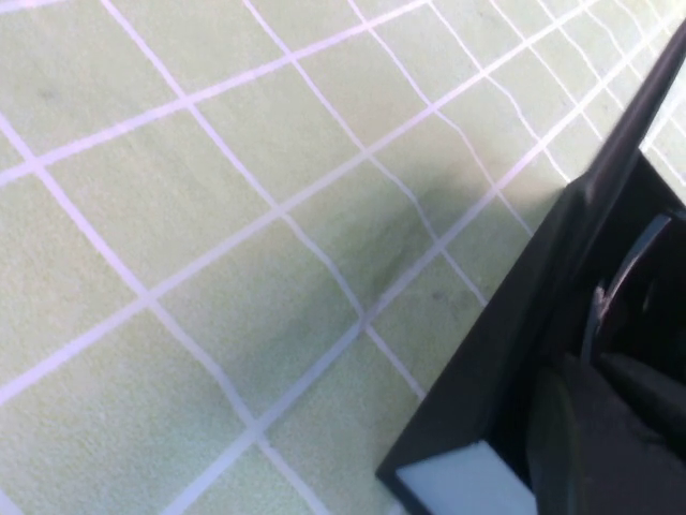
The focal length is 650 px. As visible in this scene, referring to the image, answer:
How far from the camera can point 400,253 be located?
0.201 m

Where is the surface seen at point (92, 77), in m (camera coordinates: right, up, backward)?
(-0.063, 0.048, -0.167)

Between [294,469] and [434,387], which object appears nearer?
[294,469]

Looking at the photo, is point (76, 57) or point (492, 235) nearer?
point (76, 57)

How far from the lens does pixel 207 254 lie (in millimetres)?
163

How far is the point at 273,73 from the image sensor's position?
0.205m

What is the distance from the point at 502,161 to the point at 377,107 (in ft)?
0.197

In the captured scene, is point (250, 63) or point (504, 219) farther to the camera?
point (504, 219)

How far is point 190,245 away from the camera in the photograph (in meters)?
0.161

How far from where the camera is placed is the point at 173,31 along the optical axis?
18.9cm

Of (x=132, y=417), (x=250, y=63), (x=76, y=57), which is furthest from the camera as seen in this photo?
(x=250, y=63)

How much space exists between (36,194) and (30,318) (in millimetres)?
29

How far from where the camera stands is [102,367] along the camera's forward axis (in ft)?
0.450

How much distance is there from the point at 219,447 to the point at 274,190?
0.244 feet

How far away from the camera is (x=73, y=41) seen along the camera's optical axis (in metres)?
0.169

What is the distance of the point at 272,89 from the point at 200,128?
33 millimetres

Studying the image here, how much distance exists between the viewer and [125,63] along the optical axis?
0.175m

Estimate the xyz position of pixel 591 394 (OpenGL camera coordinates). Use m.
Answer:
(0.039, -0.020, -0.100)

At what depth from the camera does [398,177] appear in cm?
21.7

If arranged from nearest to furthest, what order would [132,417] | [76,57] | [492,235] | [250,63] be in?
[132,417]
[76,57]
[250,63]
[492,235]

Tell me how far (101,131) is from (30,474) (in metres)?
0.083

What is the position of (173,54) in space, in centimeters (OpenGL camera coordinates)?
(-4.7, 6.0, -18.5)
